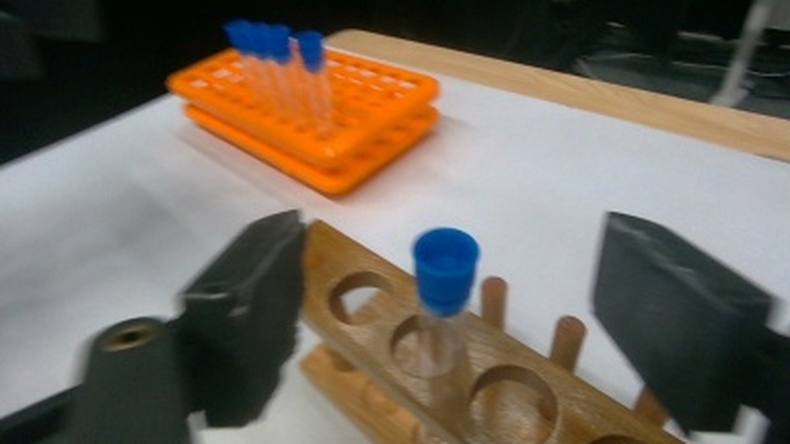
Dragging both straight at the camera, does the blue cap at (x=445, y=247) reach it before the blue-capped test tube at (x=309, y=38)? Answer: yes
Pushing the blue-capped test tube in a straight line until it touches the blue cap at (x=445, y=247): which way does the blue-capped test tube travel in the camera's view, right or left? Answer: right
After swapping the blue-capped test tube with the blue cap at (x=445, y=247), is the blue-capped test tube on the left or right side of the blue cap at (x=445, y=247), as seen by the camera? Answer: right
If the camera faces along -z, as in OpenGL, which would have the larger z coordinate, the blue-capped test tube or the blue cap at (x=445, y=247)? Answer: the blue cap
